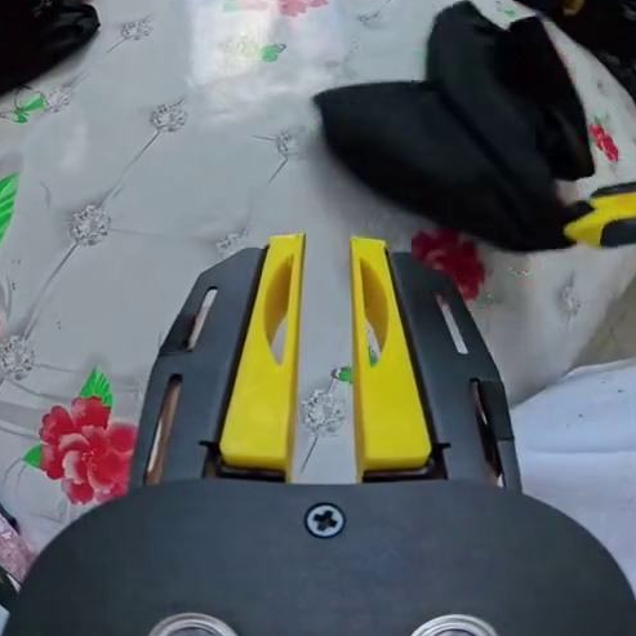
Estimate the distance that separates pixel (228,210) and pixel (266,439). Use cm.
25.6
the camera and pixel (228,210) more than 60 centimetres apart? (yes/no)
no
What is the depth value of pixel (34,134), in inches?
9.9
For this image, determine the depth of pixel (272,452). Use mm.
69
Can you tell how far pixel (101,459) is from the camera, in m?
0.239
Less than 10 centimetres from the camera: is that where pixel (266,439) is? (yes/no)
yes
